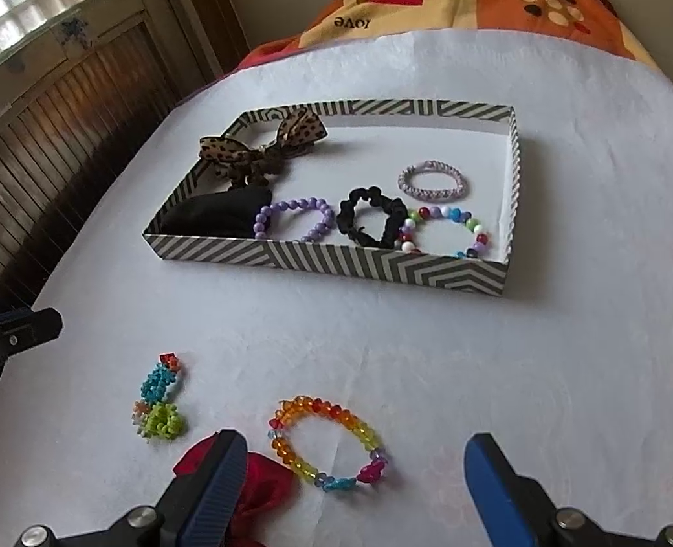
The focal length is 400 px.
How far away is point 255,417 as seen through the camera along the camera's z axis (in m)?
0.245

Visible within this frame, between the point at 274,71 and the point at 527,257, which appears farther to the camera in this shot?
the point at 274,71

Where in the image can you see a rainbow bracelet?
[329, 443]

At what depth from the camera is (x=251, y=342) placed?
0.284 m

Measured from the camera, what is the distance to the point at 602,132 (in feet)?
1.161

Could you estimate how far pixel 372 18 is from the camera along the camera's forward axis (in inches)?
20.06

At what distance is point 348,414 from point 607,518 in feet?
0.562

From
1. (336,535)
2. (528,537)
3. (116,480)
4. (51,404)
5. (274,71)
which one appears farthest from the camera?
(274,71)

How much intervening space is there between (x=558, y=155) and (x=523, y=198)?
9.0cm

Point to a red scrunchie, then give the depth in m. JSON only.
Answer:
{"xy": [241, 531], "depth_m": 0.192}

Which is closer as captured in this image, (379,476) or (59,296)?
(379,476)

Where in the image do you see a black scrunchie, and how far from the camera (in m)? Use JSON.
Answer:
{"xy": [371, 217], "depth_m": 0.338}

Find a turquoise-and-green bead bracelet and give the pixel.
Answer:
(158, 398)

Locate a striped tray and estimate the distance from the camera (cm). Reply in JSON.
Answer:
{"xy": [345, 265], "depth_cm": 29.0}

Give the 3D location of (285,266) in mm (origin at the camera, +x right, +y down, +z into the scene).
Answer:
(-41, -6, 317)

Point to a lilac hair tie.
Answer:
(433, 179)

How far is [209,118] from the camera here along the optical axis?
54.5 centimetres

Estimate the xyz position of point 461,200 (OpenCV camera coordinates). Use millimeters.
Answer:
(107, -66, 329)

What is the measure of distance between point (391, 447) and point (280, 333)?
11.7 cm

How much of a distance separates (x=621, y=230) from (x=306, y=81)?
0.418 meters

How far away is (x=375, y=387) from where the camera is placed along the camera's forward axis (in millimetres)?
239

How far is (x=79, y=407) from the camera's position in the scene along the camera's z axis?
286mm

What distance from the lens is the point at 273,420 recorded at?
23.6 cm
